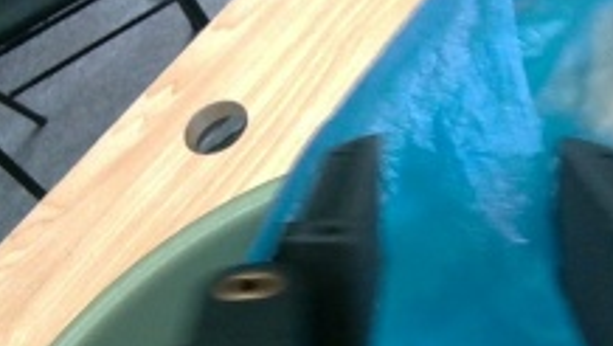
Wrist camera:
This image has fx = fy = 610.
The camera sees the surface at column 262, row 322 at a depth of 6.5 cm.
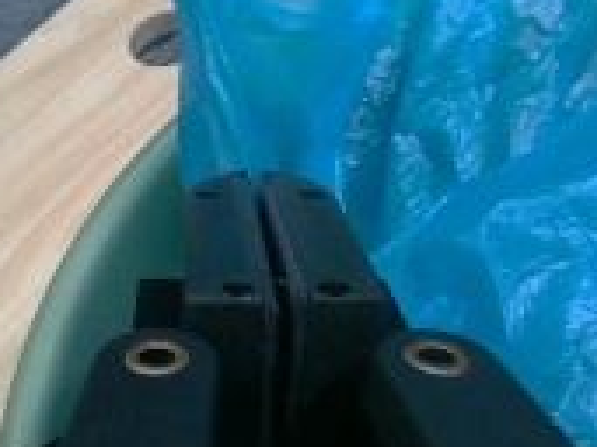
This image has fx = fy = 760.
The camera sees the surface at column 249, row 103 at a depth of 13.9 cm.
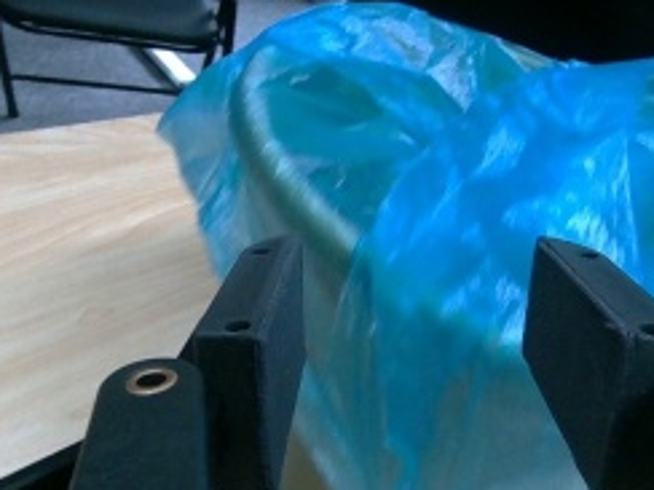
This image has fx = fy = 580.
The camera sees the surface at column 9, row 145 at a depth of 44.8 cm.
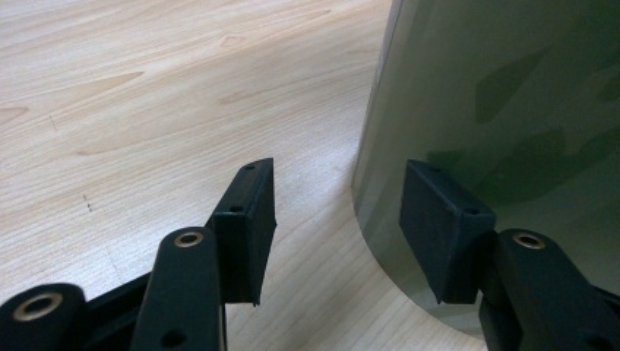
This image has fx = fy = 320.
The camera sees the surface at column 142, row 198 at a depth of 17.8 cm.
